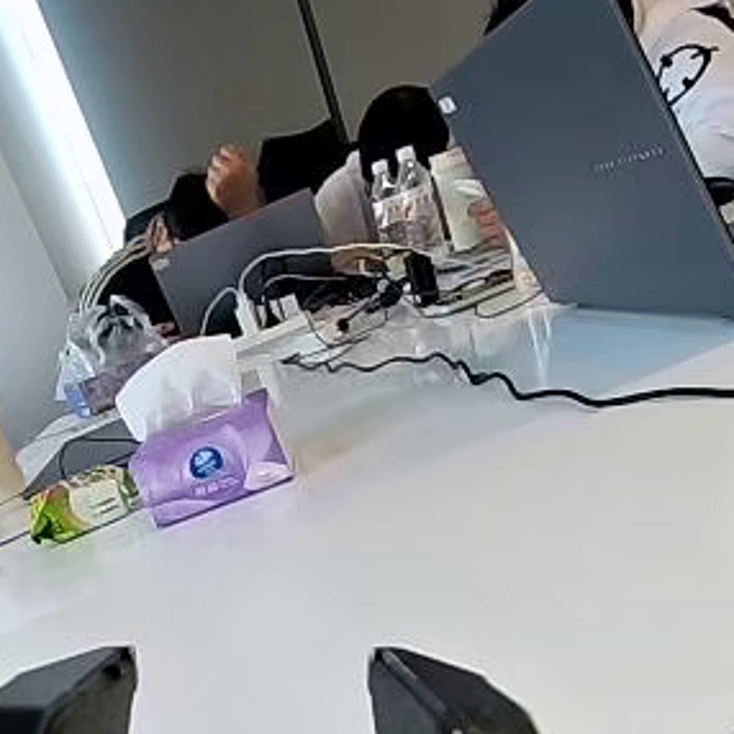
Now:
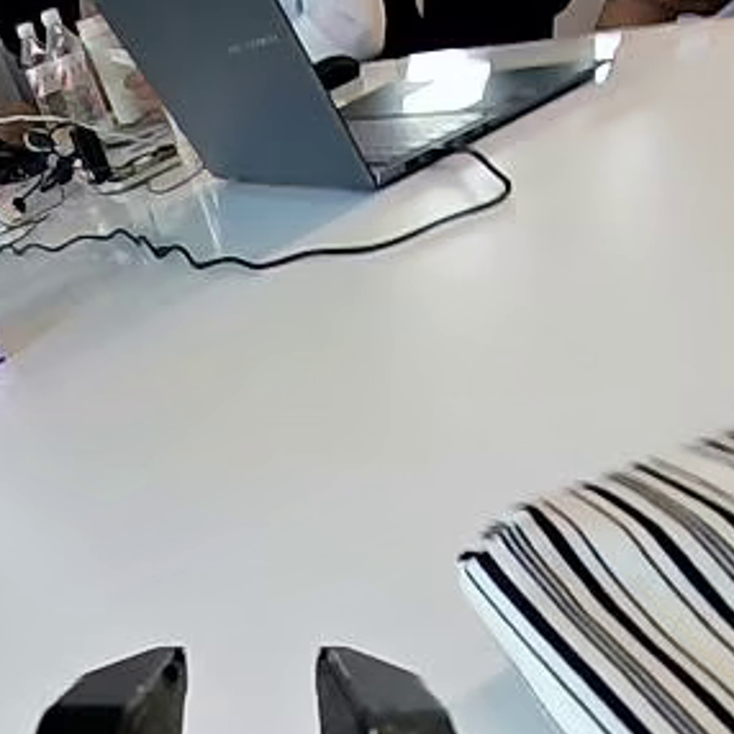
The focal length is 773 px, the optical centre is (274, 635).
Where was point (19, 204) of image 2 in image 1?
[342, 324]
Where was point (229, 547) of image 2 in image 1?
out of view
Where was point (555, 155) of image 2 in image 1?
out of view
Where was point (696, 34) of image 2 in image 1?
out of view
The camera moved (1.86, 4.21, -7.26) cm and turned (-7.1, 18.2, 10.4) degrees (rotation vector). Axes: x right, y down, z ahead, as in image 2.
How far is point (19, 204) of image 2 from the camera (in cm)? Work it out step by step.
In image 1: (342, 324)
Lens distortion: small
With the camera's turn undone = (342, 324) rotated by (7.1, -18.2, -10.4) degrees = (17, 208)
Parallax in y = 208 − 204 = 4 px, too small to triangulate
Depth by eye ≈ 107.1 cm
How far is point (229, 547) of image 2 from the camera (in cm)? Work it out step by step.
In image 1: out of view, so can't triangulate
Depth by eye ≈ 30.0 cm
